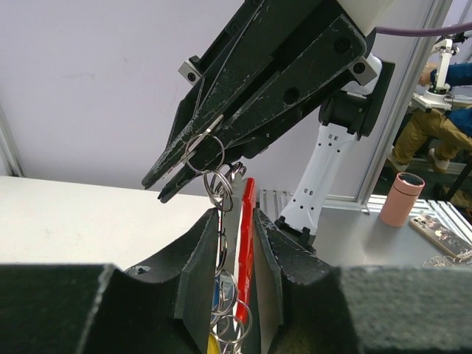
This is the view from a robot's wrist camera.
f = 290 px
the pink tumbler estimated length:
14.4 cm.
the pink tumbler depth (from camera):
69.9 cm.
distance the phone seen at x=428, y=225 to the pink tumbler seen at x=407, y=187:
14.8 cm.
